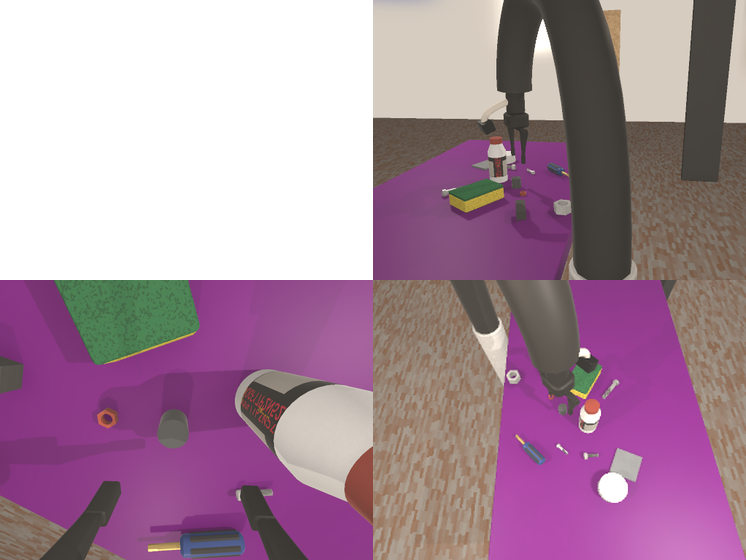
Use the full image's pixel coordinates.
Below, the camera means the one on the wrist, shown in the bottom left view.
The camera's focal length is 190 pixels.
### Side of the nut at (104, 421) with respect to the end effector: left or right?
left

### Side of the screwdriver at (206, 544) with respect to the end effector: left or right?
right

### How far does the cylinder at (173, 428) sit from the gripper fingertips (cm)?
4.5 cm

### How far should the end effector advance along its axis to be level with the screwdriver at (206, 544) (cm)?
5.0 cm

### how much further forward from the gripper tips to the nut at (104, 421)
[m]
0.061 m

